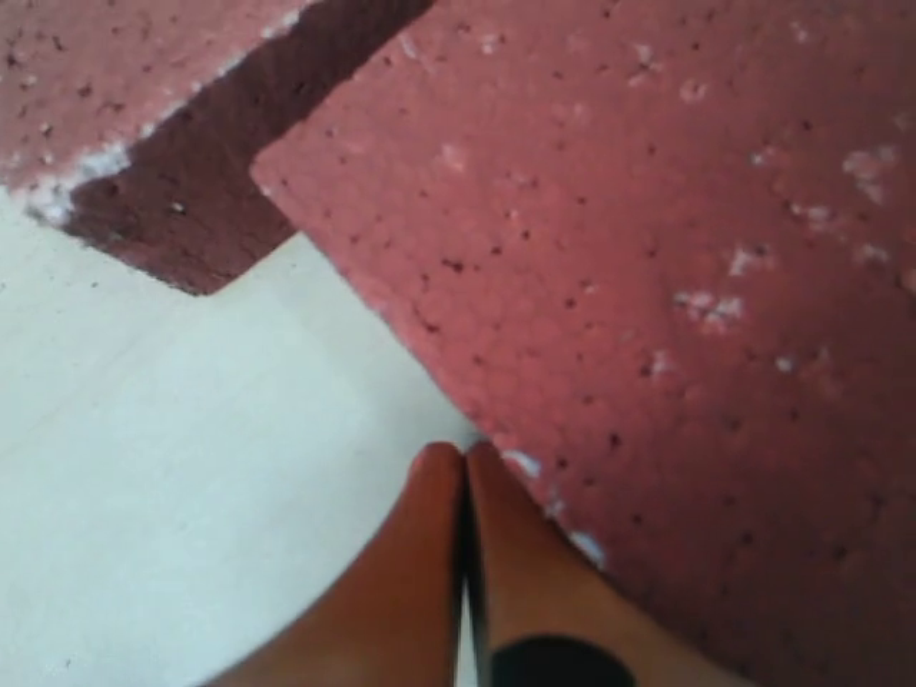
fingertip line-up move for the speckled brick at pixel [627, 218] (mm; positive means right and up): (20, 51)
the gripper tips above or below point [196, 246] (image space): below
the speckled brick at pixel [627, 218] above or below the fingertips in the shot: above
